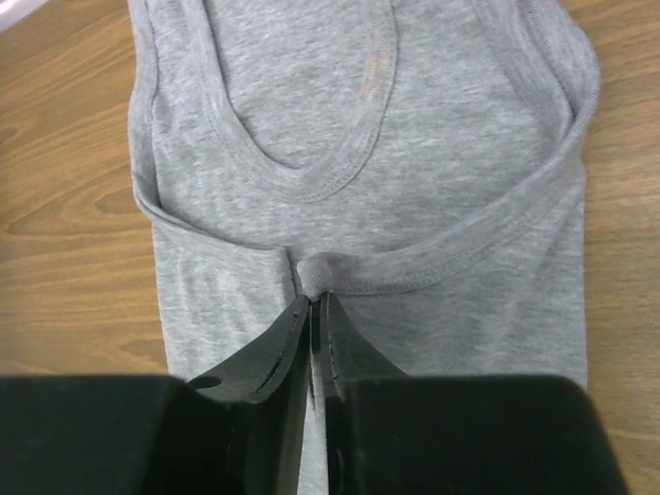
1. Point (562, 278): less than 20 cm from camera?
Yes
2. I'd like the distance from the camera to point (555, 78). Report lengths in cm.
Maybe 14.2 cm.
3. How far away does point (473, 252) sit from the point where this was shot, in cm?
The depth is 15.2 cm.
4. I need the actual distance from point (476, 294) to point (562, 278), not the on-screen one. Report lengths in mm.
Looks like 29 mm.
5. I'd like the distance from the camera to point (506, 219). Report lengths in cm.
Estimated at 14.5 cm.
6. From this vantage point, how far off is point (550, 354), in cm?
I'd estimate 14.4 cm.
